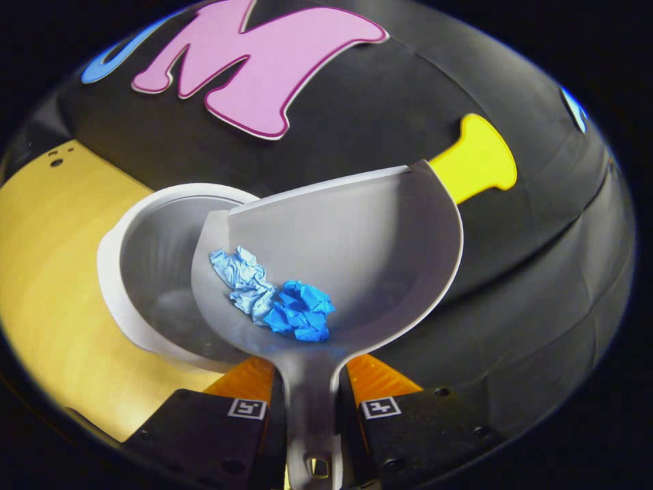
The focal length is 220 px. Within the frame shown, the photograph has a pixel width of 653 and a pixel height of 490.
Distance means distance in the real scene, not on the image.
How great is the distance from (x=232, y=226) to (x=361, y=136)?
0.751 ft

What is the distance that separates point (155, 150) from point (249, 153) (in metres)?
0.22

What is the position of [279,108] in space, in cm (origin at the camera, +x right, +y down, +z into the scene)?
(-6.0, -22.0, 24.8)

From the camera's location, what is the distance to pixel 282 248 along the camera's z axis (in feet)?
0.61

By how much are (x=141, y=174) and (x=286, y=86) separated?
0.39 m

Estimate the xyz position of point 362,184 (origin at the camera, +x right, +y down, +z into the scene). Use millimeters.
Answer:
(34, -61, 189)

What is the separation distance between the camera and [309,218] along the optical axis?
0.624 feet

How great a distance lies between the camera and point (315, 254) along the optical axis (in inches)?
7.11

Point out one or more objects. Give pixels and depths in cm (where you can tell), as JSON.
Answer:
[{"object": "grey dustpan", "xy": [360, 245], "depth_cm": 17.8}, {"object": "white garbage bin", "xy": [143, 265]}, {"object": "yellow desktop", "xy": [41, 272]}]

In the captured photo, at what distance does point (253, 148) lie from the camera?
0.30 m

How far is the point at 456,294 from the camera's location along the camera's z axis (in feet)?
1.56

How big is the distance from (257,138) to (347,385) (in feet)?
1.16

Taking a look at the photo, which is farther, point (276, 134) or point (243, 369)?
point (276, 134)

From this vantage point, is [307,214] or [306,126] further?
[306,126]

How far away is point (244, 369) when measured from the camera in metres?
0.10

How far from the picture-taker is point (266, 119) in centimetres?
26.0

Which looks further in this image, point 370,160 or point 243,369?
point 370,160

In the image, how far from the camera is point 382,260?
0.560ft
